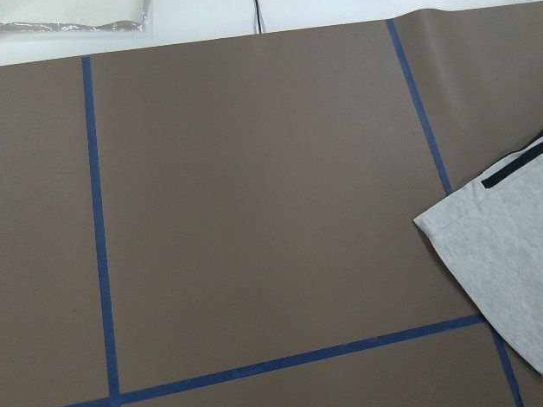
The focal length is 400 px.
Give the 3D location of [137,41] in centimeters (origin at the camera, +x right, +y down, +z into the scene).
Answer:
(-20.8, -25.4, 62.9)

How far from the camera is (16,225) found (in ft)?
1.411

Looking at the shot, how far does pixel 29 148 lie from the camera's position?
0.457m

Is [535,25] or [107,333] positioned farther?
[535,25]

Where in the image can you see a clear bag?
(71, 10)

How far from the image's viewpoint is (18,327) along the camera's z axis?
1.312 ft

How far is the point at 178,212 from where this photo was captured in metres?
0.448

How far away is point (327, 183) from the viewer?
1.545ft

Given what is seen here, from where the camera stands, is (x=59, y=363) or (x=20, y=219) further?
(x=20, y=219)

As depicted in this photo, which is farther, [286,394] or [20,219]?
[20,219]

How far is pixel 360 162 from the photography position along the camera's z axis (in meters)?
0.482

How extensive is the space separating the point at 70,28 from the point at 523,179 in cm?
67.5

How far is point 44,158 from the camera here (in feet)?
1.493

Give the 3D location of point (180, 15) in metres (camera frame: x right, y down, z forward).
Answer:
(-0.147, -0.303, 0.652)

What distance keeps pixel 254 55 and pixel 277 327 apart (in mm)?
335

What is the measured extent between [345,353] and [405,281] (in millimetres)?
104

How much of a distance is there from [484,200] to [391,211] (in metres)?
0.113

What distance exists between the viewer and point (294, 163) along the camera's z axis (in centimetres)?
47.5
